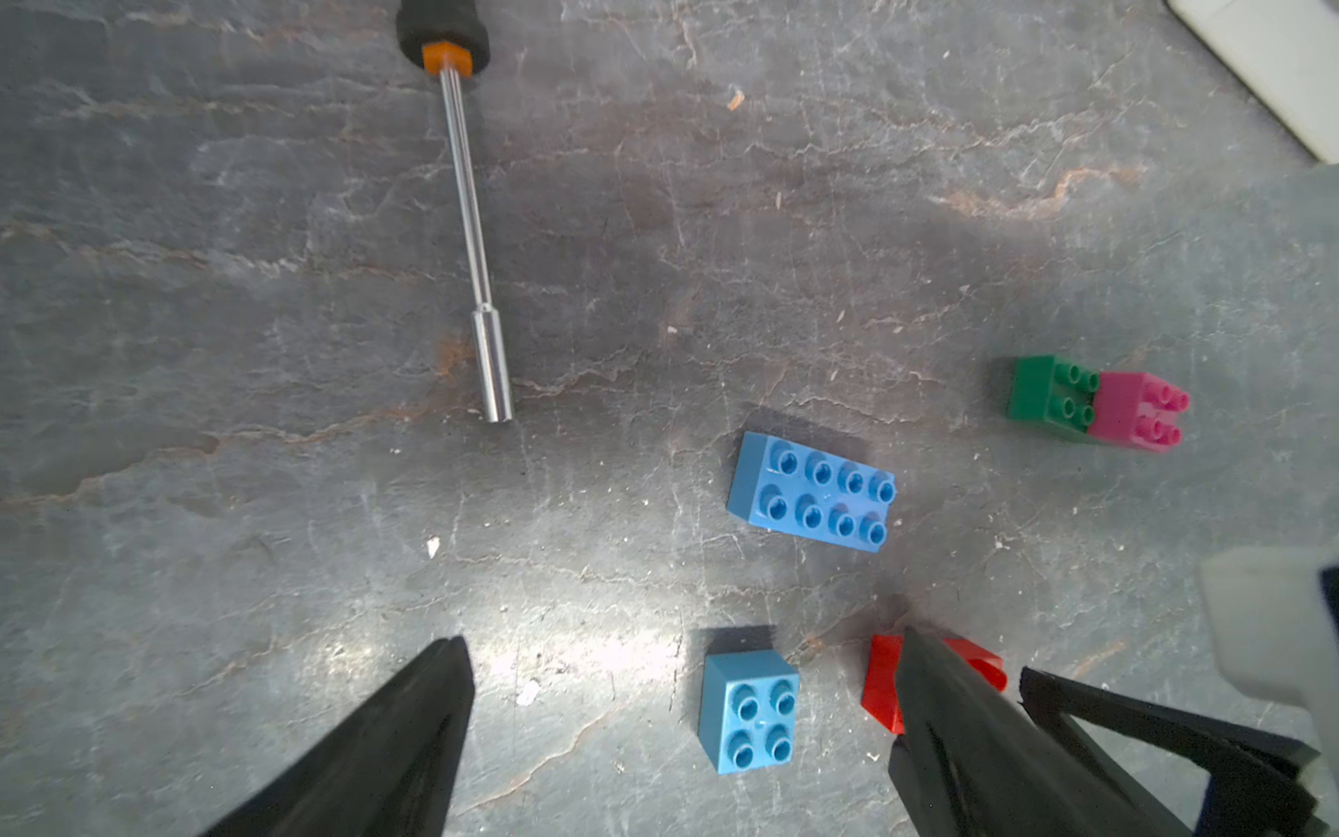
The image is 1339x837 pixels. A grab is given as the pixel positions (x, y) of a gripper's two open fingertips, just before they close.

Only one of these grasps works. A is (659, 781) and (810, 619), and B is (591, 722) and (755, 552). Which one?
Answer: A

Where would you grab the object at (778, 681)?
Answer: [[735, 610], [744, 781]]

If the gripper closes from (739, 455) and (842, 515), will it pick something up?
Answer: No

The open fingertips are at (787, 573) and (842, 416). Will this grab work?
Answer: Yes

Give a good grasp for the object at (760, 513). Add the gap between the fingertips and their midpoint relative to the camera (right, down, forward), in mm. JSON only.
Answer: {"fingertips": [[788, 558], [819, 423]], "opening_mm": 54, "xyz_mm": [53, 32, 195]}

